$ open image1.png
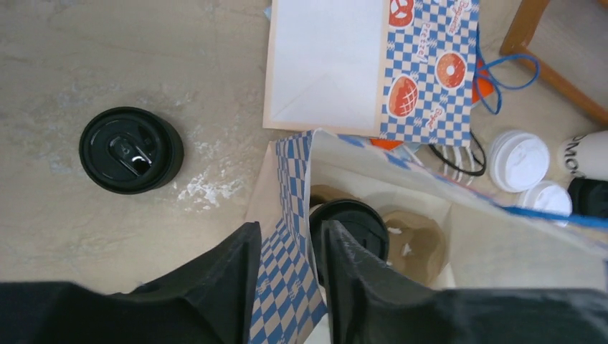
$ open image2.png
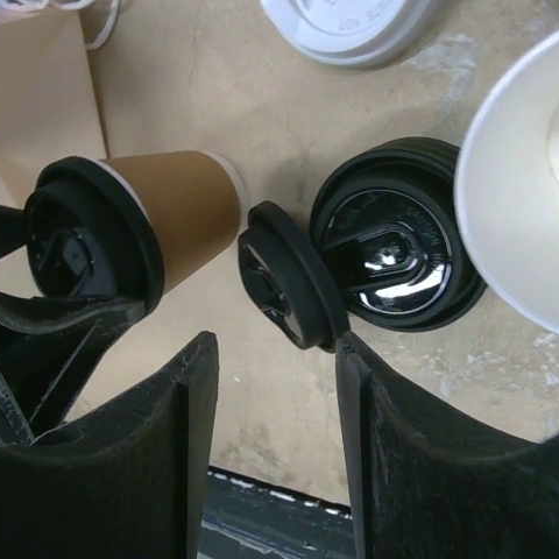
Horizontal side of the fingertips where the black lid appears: left
